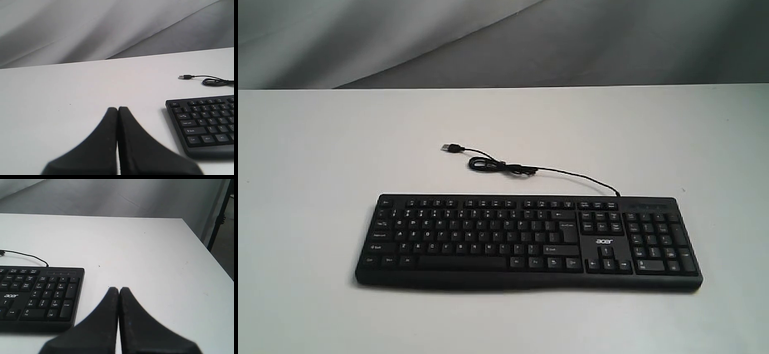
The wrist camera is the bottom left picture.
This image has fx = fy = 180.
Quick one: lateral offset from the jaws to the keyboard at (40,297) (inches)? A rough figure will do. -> 5 to the left
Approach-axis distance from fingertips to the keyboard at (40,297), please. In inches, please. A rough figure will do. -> 7
